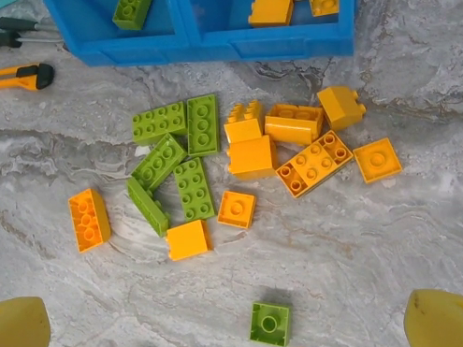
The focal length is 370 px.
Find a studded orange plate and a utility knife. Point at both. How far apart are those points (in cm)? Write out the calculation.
Studded orange plate: at (315, 163), depth ≈ 32.6 cm
Utility knife: at (11, 77), depth ≈ 50.4 cm
Gap in the image plane ≈ 39.7 cm
Depth gap = 50.4 - 32.6 = 17.8 cm
Straight-line distance = √(gap in the image plane² + depth gap²) = √(39.7² + 17.8²) = 43.5 cm
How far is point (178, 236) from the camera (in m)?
0.360
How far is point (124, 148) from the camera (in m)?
0.425
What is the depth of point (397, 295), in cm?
29.8
